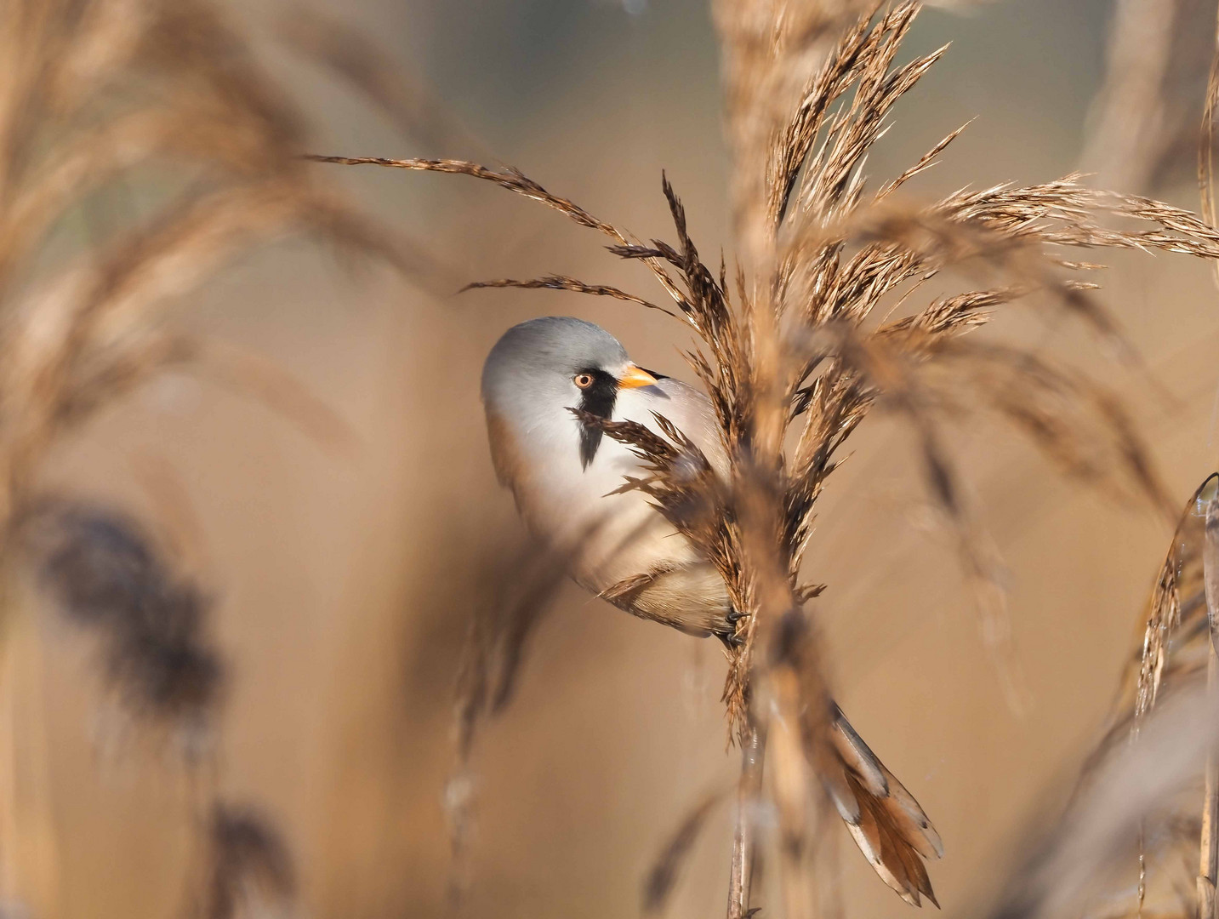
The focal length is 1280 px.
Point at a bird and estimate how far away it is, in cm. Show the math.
Location: (642, 540)
Endpoints: (506, 335), (935, 901)
Size in pixels = sqrt((935 - 506)^2 + (901 - 335)^2) = 710 px
True size ≈ 13.5 cm
Distance = focal length * true size / size in pixels = 1280 * 13.5 / 710 = 24.3 cm
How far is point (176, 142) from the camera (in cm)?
21.5
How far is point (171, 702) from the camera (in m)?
0.231
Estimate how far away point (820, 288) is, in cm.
18.3
